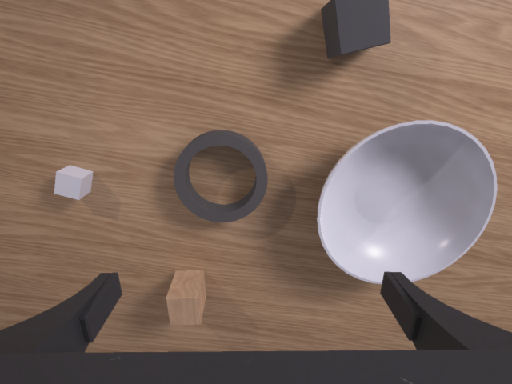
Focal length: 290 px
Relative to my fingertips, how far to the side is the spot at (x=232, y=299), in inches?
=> 1.1 inches to the left.
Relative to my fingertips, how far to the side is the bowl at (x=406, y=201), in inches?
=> 7.3 inches to the right.
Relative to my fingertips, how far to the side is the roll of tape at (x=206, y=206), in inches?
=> 2.0 inches to the left.
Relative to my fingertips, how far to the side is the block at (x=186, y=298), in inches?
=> 2.9 inches to the left.
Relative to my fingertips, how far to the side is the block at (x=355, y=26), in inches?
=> 3.4 inches to the right.
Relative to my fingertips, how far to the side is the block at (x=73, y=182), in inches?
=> 7.3 inches to the left.
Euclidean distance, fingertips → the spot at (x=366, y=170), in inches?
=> 10.4 inches.
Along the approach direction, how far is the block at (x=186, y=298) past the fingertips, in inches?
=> 7.0 inches.
